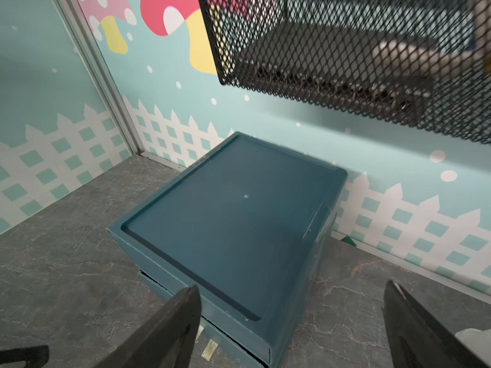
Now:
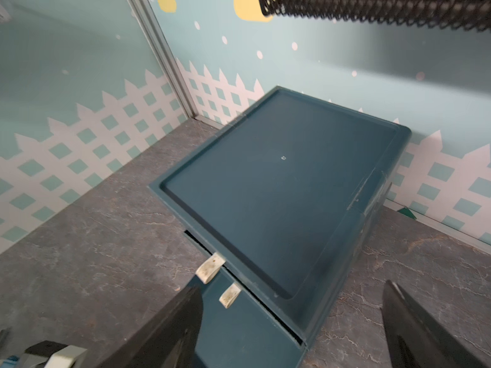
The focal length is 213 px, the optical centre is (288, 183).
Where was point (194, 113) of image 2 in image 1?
[139, 150]
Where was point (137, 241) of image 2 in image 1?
[59, 298]
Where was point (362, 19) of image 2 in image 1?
[298, 99]
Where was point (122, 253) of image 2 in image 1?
[36, 316]
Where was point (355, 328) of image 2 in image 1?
[310, 358]
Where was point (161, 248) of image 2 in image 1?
[93, 303]
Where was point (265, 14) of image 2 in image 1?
[222, 83]
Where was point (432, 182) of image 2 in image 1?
[365, 213]
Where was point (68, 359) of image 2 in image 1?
out of view
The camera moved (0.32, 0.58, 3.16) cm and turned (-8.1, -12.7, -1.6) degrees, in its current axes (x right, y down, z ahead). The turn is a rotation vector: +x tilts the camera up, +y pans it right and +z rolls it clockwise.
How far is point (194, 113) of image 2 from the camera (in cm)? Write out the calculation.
Same point in image 1: (139, 150)
Lens distortion: small, but non-square pixels can throw off triangulation
Depth by eye ≈ 72.3 cm
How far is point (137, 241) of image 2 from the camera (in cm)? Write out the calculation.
Same point in image 1: (59, 298)
Lens distortion: small, but non-square pixels can throw off triangulation
Depth by eye ≈ 43.5 cm
